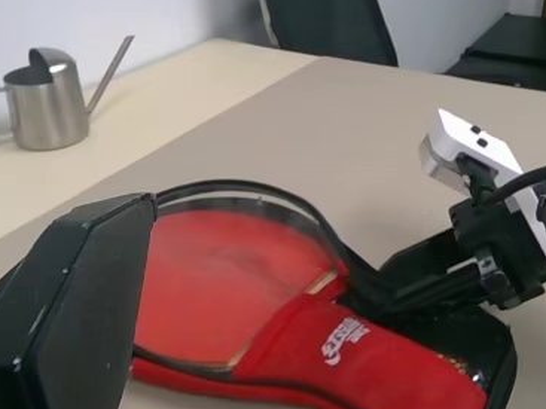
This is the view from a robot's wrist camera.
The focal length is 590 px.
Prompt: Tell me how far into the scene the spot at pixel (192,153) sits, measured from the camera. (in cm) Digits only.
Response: 57.6

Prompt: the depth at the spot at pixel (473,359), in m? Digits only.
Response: 0.316

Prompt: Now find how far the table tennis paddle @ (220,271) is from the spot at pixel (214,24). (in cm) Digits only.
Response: 61.3

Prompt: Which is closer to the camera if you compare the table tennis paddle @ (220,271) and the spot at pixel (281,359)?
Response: spot at pixel (281,359)

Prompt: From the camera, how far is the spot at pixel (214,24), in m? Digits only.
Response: 0.908

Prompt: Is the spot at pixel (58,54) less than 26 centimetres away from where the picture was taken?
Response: no

